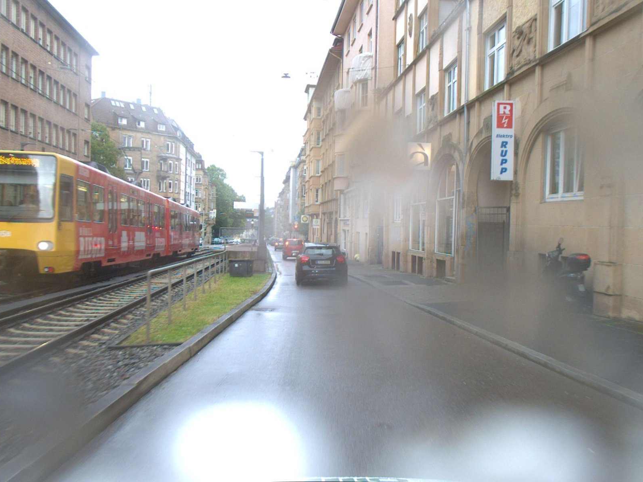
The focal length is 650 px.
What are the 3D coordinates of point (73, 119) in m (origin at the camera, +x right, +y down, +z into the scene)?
(-21.37, -9.97, 55.84)

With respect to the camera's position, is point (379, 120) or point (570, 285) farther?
point (379, 120)

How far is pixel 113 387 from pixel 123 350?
236 cm

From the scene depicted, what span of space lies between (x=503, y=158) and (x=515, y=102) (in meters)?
1.59

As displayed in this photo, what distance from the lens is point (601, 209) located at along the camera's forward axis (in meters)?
12.2

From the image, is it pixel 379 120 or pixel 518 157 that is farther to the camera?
pixel 379 120

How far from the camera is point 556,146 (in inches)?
597

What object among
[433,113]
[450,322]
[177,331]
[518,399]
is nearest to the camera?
[518,399]

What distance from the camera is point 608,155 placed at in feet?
39.3

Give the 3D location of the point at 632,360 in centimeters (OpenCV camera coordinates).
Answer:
(389, 142, 813)

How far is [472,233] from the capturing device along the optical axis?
2049 cm

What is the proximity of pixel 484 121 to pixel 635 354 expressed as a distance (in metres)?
11.7

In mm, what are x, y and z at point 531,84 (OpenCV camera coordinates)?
(5157, -3652, 15884)

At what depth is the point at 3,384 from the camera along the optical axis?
6765 mm

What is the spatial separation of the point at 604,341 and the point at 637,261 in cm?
250

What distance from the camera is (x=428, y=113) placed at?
2595 cm

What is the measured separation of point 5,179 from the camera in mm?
17000

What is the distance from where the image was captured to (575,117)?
544 inches

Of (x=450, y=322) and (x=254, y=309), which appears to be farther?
(x=254, y=309)

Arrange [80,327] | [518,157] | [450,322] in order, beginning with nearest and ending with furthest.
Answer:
1. [80,327]
2. [450,322]
3. [518,157]

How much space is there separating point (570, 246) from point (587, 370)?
21.3 ft

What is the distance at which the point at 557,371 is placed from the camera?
8.02 meters

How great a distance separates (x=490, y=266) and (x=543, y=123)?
21.7 ft
